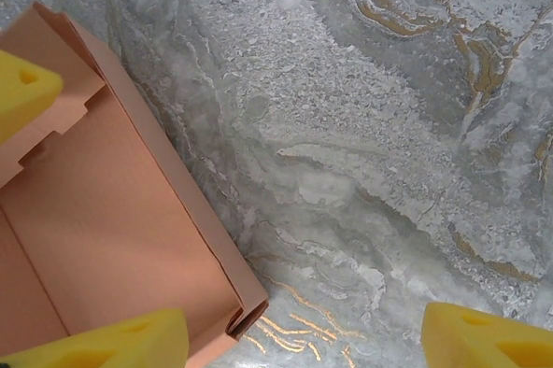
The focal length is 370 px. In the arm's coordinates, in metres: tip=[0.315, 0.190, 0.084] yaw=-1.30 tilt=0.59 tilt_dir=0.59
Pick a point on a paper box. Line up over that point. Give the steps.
Paper box: at (113, 237)
Going straight down, the gripper lands at: (335, 282)
Offset right in the image ~ -0.108 m
Offset up in the image ~ 0.021 m
Image right, in the arm's axes = (cos(yaw), sin(yaw)) = (cos(-1.30), sin(-1.30)) = (0.267, -0.964)
Image up, in the arm's axes = (-sin(yaw), cos(yaw)) = (0.964, 0.267)
Move = offset right * image right + offset up * image up = -0.108 * (0.267, -0.964) + 0.021 * (0.964, 0.267) = (-0.009, 0.110) m
Goal = tip + move = (0.315, 0.190) + (-0.009, 0.110) = (0.306, 0.300) m
Length of the move = sqrt((-0.009)**2 + 0.110**2) = 0.110 m
Already lined up (within 0.02 m)? 0.110 >= 0.02, so no
